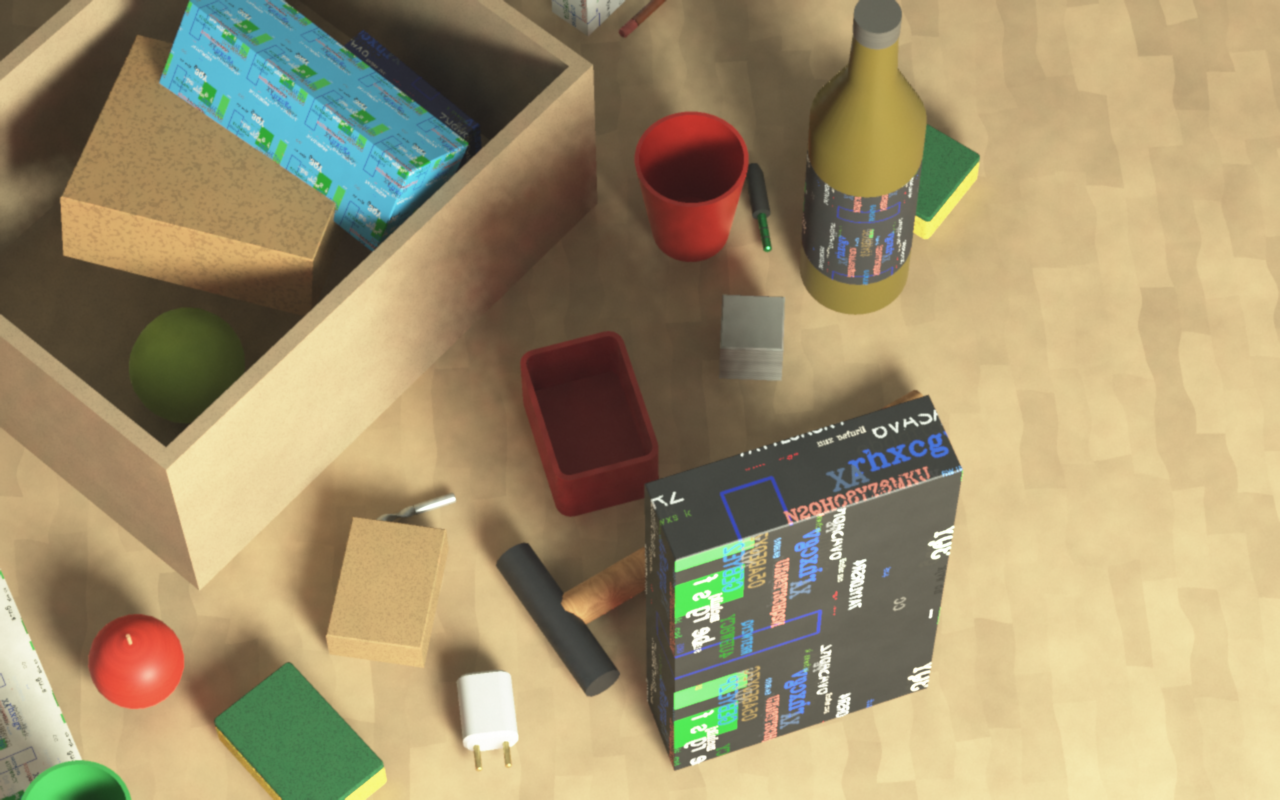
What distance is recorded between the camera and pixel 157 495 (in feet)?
6.962

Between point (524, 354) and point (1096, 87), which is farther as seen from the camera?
point (1096, 87)

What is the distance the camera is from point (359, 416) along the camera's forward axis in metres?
2.253

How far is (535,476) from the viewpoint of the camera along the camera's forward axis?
88.80 inches

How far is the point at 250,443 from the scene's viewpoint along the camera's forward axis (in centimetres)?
214.1

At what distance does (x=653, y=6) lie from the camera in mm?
2436

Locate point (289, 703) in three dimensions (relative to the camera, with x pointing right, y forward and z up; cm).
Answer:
(-22.4, 214.3, -19.4)

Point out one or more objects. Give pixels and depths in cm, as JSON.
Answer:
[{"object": "bin", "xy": [589, 423], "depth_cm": 227.2}, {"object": "cube", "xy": [752, 337], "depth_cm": 225.8}]

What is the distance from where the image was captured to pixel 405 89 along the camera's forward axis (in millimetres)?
2317

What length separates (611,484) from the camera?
7.271 ft

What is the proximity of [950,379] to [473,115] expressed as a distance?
0.389 metres

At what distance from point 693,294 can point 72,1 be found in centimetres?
46.7

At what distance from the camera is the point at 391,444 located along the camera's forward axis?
2268mm

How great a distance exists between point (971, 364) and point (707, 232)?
20.2cm

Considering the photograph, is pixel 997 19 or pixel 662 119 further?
pixel 997 19

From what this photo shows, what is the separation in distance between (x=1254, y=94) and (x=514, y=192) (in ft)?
1.827

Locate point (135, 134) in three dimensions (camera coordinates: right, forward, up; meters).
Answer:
(-0.332, 2.202, 0.175)
